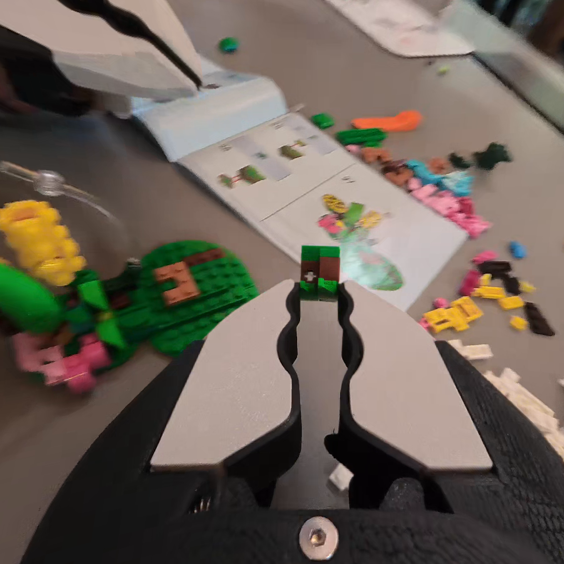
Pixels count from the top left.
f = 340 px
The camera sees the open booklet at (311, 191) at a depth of 10.4 inches.
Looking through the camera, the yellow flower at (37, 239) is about 5.6 inches away.
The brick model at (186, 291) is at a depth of 7.1 inches.
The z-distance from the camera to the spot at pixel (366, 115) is 13.6 inches.
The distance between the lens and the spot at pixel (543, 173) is 12.8 inches.
